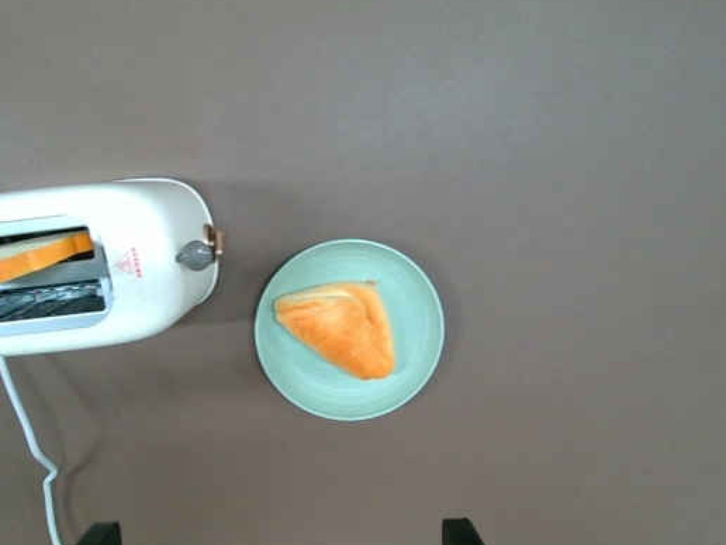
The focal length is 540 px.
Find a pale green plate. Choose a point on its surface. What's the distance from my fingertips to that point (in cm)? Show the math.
Where the fingertips would meet: at (287, 515), depth ~ 15.5 cm
Pale green plate: at (317, 385), depth ~ 60.8 cm
Ahead = object depth - fingertip depth = 60.8 - 15.5 = 45.3 cm
Right of the fingertips ~ 0.5 cm
Down from the fingertips ~ 0.9 cm
Straight-line distance = sqrt(ahead**2 + right**2 + down**2) = sqrt(45.3**2 + 0.5**2 + 0.9**2) = 45.3 cm
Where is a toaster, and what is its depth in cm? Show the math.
Location: (148, 271)
Edge pixels: (53, 187), (71, 348)
Size in the image = sqrt((71 - 53)**2 + (348 - 187)**2) = 162 px
Physical size ~ 12.8 cm
Distance = focal length * physical size / size in the image = 540 * 12.8 / 162 = 42.7 cm
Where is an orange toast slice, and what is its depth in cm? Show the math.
Location: (341, 317)
Edge pixels: (296, 338), (390, 326)
Size in the image = sqrt((390 - 296)**2 + (338 - 326)**2) = 95 px
Physical size ~ 9.9 cm
Distance = focal length * physical size / size in the image = 540 * 9.9 / 95 = 56.3 cm
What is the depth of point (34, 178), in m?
0.561
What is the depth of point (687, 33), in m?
0.513
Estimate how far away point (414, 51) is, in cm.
52.2
